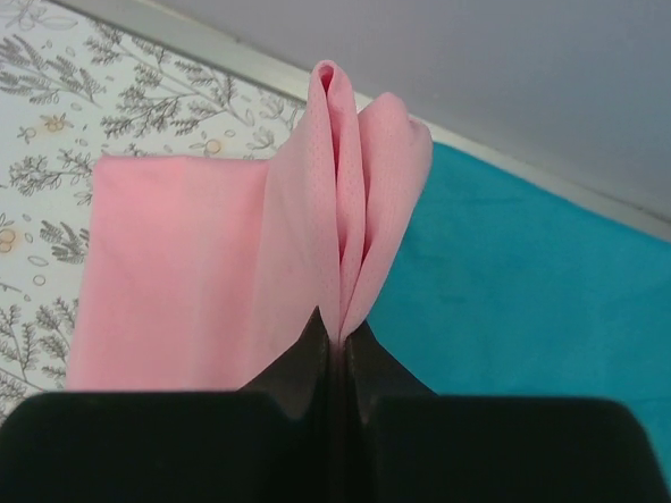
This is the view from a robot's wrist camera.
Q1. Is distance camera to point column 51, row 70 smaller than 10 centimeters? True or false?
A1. False.

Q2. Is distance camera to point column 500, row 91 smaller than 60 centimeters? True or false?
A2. True.

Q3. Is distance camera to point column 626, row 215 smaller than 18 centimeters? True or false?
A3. False.

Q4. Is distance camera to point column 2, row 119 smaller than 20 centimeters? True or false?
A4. False.

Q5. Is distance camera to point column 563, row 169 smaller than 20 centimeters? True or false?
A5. False.

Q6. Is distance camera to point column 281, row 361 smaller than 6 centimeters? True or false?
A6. False.

